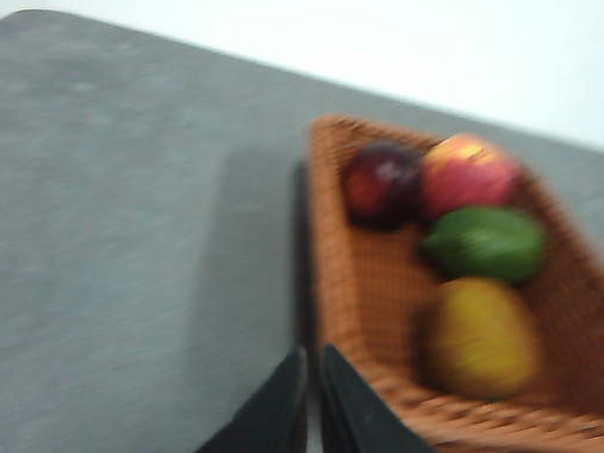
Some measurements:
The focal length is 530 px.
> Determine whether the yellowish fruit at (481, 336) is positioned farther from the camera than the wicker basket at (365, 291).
Nope
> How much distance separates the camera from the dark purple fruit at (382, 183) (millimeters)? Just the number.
381
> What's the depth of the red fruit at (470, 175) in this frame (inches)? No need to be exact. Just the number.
15
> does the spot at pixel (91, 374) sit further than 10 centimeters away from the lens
Yep
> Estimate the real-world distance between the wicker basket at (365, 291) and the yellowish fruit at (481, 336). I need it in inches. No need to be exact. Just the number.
4
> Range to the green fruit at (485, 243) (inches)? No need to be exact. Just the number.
14
